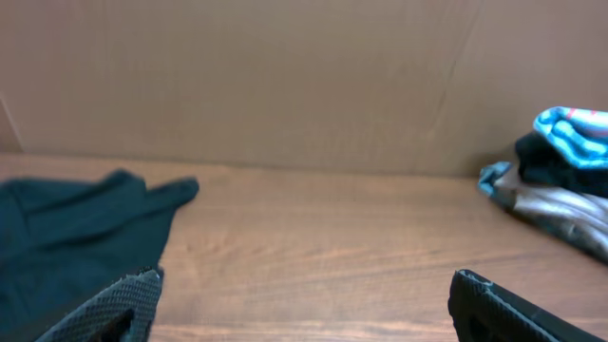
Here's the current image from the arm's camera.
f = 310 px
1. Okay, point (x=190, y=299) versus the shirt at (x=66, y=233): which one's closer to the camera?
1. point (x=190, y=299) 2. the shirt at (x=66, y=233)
1
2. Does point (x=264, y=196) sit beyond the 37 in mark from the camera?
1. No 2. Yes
1
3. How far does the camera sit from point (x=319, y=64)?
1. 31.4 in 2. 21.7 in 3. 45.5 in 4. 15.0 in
2
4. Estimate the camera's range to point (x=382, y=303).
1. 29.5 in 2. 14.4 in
2
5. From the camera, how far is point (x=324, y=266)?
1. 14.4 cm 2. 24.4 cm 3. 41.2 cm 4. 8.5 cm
3
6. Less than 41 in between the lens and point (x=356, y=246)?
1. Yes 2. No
1
